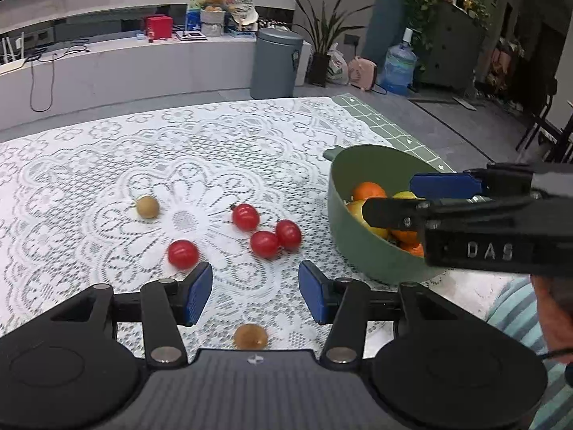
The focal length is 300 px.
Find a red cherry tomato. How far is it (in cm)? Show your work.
Pixel: (183, 253)
Edges: (167, 254), (199, 254)
Apparent span = 199 - 167 = 32 px
Physical span: about 3.1 cm
Depth = focal length * physical span / apparent span = 300 * 3.1 / 32 = 29.1 cm
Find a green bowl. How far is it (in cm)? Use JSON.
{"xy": [387, 167], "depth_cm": 38.5}
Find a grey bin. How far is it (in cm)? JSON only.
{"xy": [278, 48], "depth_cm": 140.6}
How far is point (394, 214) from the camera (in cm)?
15.8
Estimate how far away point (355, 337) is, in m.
0.066
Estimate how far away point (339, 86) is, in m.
2.049
